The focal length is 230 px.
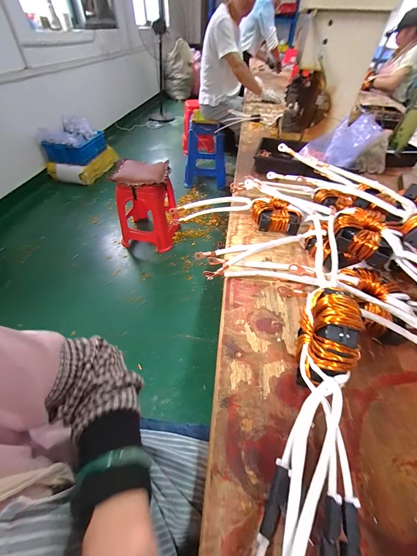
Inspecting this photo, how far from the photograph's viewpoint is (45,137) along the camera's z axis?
1914 millimetres

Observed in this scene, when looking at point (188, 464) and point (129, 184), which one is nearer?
point (188, 464)

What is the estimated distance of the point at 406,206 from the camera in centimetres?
50.0

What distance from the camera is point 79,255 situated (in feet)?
4.877

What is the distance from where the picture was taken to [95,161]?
6.769 feet

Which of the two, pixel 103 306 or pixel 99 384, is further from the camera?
pixel 103 306

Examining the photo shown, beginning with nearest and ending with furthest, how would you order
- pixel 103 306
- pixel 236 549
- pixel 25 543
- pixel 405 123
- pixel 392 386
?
1. pixel 25 543
2. pixel 236 549
3. pixel 392 386
4. pixel 405 123
5. pixel 103 306

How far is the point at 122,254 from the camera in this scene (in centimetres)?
152.5

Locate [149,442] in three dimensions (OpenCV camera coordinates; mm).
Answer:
(-100, 281, 392)

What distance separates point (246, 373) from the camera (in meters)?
0.374

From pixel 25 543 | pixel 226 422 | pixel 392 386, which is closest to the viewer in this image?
pixel 25 543

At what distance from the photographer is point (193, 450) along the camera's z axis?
0.399m

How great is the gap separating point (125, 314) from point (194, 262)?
529 mm

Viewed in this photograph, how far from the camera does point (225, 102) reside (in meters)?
1.727

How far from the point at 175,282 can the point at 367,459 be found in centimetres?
119.3

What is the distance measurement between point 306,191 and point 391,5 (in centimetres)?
60.8

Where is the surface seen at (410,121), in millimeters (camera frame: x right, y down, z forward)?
(799, -619, 910)

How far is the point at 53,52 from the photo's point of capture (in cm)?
179.7

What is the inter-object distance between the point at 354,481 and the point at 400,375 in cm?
18.6

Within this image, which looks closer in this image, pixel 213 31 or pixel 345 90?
pixel 345 90

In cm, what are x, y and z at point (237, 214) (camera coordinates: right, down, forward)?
(8.6, -18.6, 67.6)

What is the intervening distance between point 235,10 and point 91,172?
158.3 centimetres

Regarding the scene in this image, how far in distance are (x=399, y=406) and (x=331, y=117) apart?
39.83 inches
